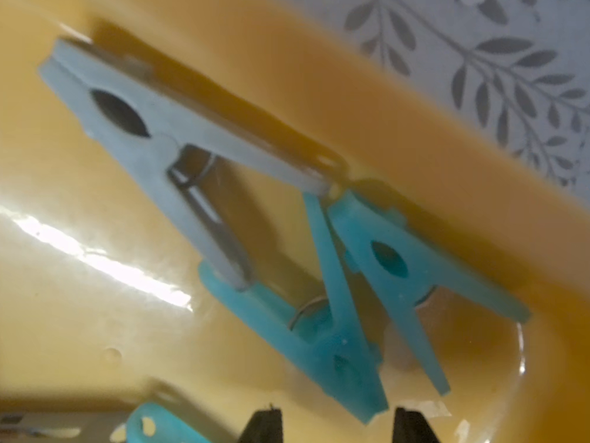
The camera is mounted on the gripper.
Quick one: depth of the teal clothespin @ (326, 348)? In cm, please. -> 9.3
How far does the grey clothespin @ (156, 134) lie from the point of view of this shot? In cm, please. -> 7.7
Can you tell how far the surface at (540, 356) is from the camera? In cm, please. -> 10.6
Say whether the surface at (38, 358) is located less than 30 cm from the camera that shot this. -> Yes
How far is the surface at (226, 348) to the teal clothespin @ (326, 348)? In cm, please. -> 2.8
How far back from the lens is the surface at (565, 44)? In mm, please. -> 86
